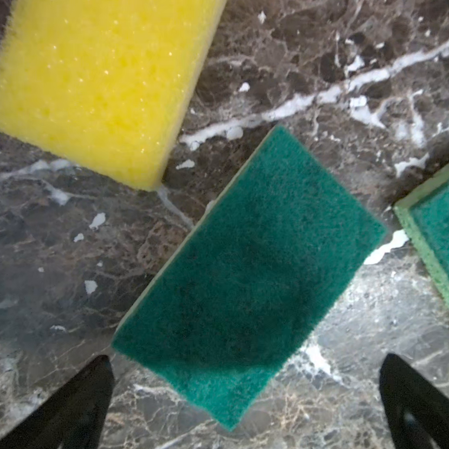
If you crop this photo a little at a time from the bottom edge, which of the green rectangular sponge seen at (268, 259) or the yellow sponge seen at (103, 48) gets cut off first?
the green rectangular sponge
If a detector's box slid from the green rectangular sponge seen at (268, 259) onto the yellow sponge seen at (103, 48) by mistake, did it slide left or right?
left
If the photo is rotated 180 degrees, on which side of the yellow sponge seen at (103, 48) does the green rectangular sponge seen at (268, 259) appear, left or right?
left
